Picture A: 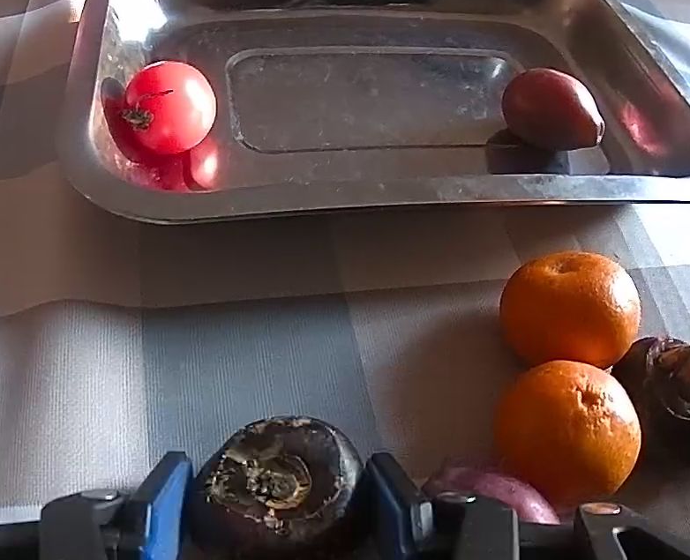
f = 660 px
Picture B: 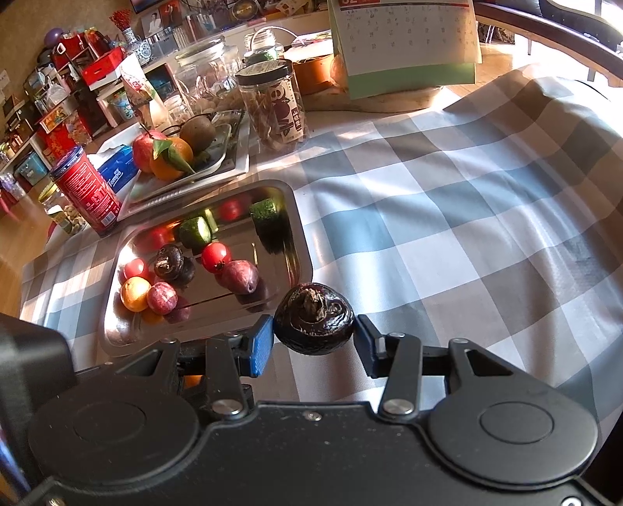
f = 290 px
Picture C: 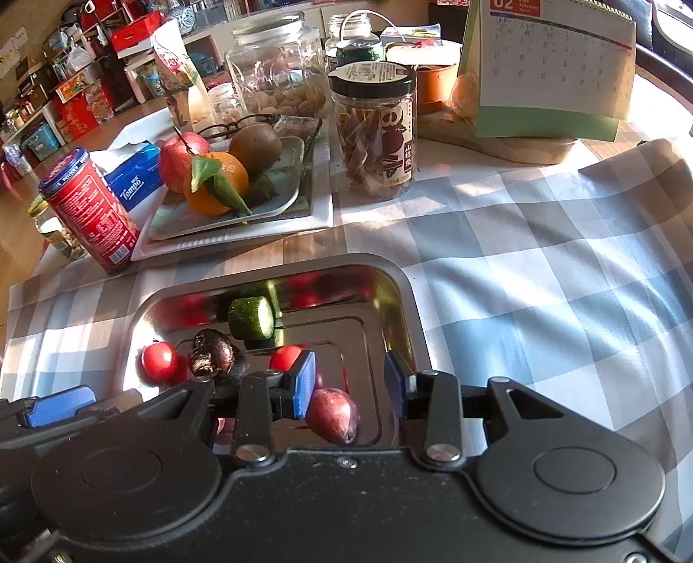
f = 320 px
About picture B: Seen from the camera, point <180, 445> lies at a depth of 0.041 m.
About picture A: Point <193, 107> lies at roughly 0.219 m from the camera.
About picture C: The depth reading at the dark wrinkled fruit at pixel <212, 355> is 0.231 m.
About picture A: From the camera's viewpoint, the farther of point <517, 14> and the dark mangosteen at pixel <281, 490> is point <517, 14>.
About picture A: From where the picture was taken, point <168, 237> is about 0.207 m away.
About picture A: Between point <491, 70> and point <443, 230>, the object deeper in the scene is point <491, 70>.
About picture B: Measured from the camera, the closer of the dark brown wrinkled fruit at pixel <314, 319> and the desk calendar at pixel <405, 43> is the dark brown wrinkled fruit.
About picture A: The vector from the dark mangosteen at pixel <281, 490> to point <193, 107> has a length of 0.142 m.
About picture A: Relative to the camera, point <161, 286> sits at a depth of 0.197 m.
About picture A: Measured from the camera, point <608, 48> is 0.286 m away.
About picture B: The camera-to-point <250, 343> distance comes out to 0.101 m.
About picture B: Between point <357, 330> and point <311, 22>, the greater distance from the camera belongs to point <311, 22>.
